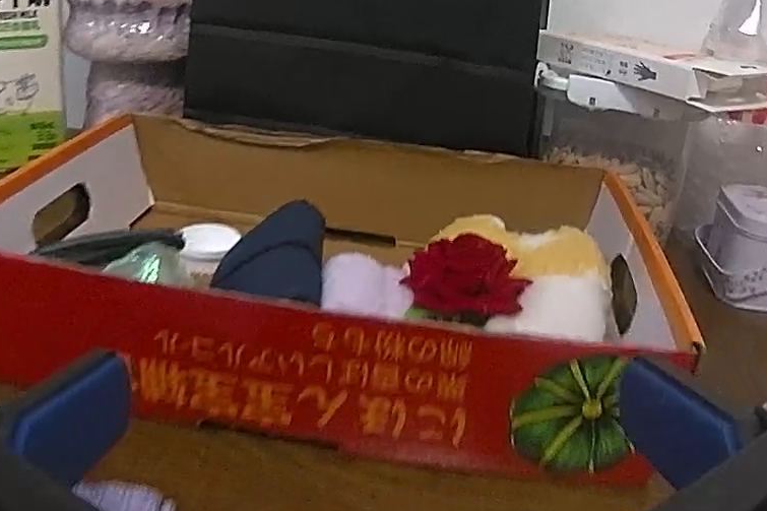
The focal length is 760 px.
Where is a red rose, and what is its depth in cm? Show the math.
Location: (463, 279)
Edges: (411, 258), (519, 299)
Size in the image = √((519 − 411)² + (299 − 258)²) = 116 px
True size ≈ 5.1 cm
Distance from the camera = focal length × true size / size in the image = 760 × 5.1 / 116 = 33.4 cm
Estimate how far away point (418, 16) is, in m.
0.487
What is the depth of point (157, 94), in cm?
57.5
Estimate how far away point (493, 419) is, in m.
0.275
